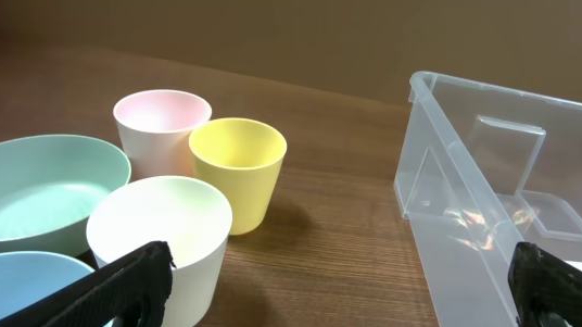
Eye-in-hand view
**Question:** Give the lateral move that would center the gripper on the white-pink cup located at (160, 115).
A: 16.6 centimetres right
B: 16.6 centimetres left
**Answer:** B

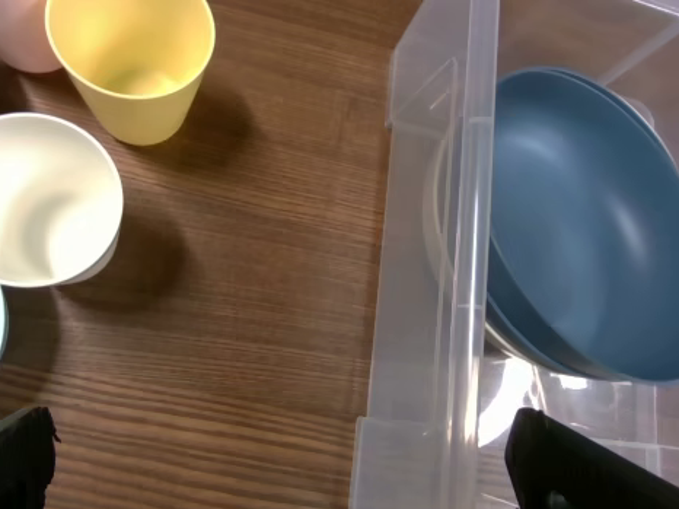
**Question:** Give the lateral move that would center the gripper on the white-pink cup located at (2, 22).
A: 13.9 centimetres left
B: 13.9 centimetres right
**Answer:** A

